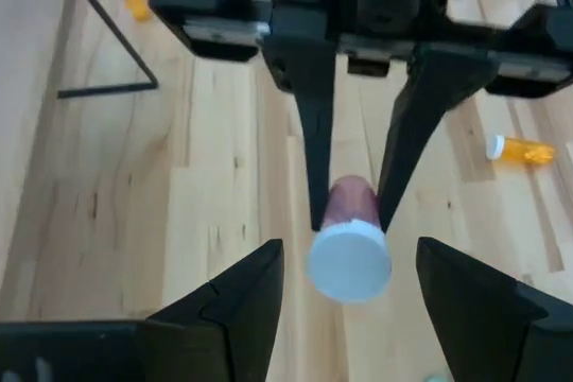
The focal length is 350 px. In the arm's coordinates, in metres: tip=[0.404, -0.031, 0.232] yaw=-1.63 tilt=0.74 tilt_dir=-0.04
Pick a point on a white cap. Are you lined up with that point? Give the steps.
White cap: pixel (348, 260)
Where the gripper would land if lowered vertically: (350, 254)
Gap right in the picture ≈ -0.002 m
Gap up in the picture ≈ -0.003 m
Picture right, in the arm's axes = (cos(yaw), sin(yaw)) = (cos(-1.63), sin(-1.63)) = (-0.059, -0.998)
Picture up, in the arm's axes = (-sin(yaw), cos(yaw)) = (0.998, -0.059)
Move = gap right × picture right + gap up × picture up = -0.002 × (-0.059, -0.998) + (-0.003) × (0.998, -0.059) = (-0.003, 0.002) m
New position = tip + move = (0.404, -0.031) + (-0.003, 0.002) = (0.401, -0.029) m
Distance to move = √((-0.003)² + 0.002²) = 0.004 m
Lined up (within 0.02 m)? 0.004 < 0.02, so yes
